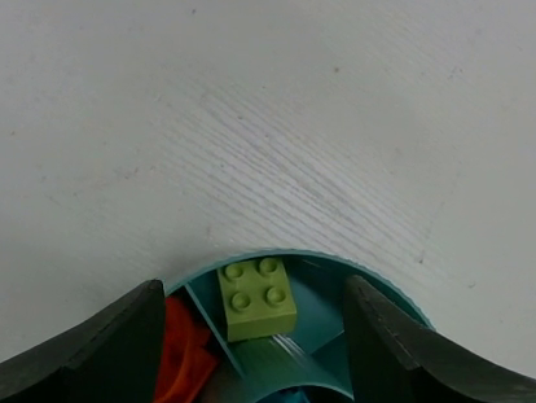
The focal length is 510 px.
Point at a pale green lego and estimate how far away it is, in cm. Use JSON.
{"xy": [258, 298], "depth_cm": 23.2}
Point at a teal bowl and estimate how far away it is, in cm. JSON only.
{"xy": [323, 302], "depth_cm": 26.4}
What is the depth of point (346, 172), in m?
0.299
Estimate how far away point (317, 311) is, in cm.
26.5
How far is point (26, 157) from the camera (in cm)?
26.5
